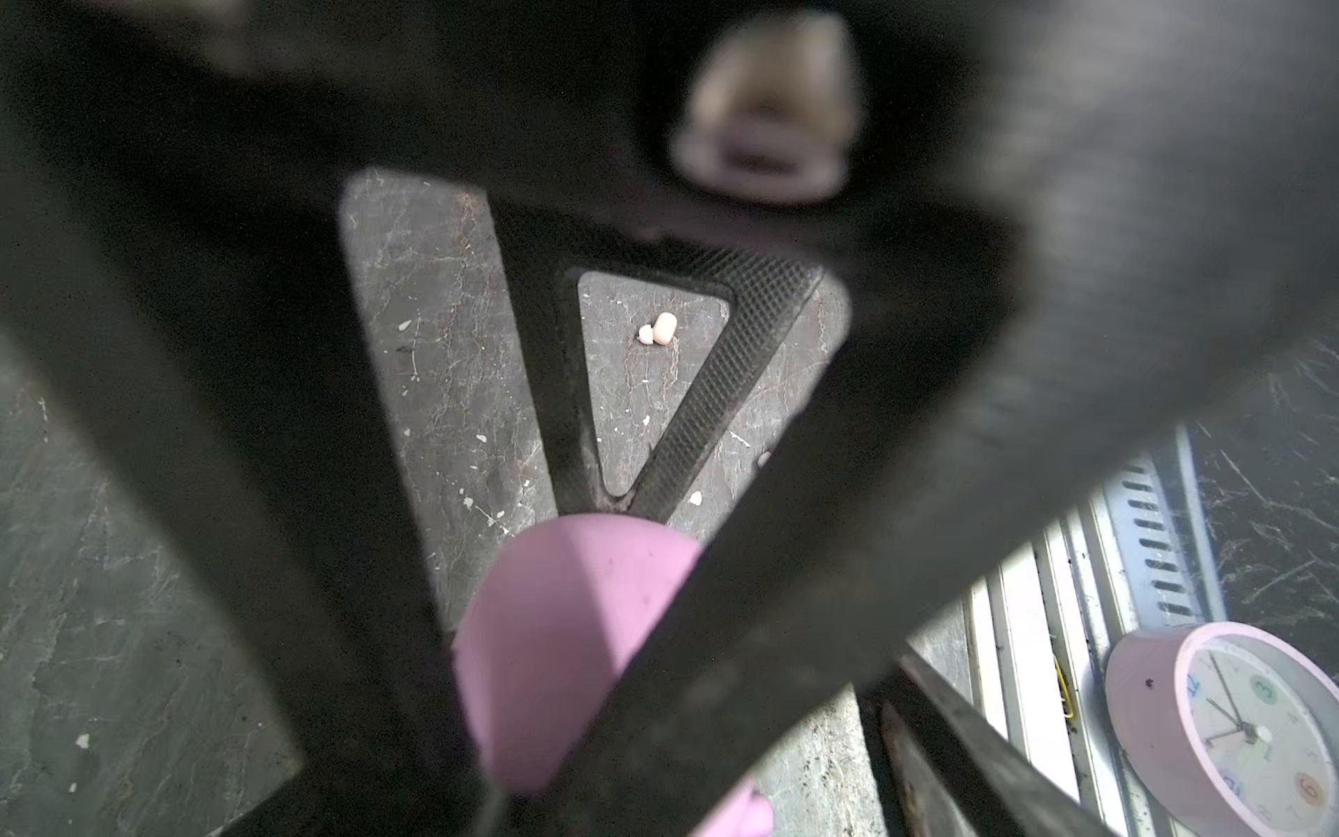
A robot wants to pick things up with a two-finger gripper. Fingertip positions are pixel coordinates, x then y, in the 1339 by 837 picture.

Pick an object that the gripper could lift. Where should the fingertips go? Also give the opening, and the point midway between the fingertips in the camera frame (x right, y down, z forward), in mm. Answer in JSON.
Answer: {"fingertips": [[660, 374], [662, 296]], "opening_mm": 61, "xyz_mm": [-6, -41, 324]}

